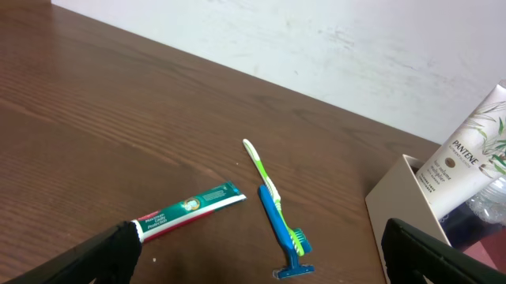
**If you crop this photo from the bottom edge upward, is the white Pantene tube at pixel (466, 164) the last of the two to be cut away, compared with the toothpaste tube at pixel (169, 218)?**
Yes.

**Is the claim 'the white Pantene tube at pixel (466, 164) is not on the left side of the photo' correct?**
Yes.

**Suppose a gust pushed the toothpaste tube at pixel (169, 218) leftward in the camera's view. Would that bring it nearer to the toothbrush at pixel (299, 241) side to side?**
No.

**If this image were shown on a transparent display and viewed from its back, is the toothbrush at pixel (299, 241) to the left or right of the white Pantene tube at pixel (466, 164)?**
Right.

**With image rows numbered from the top starting at zero, is the row number of the toothbrush at pixel (299, 241) larger than that of the white Pantene tube at pixel (466, 164)?**
Yes.

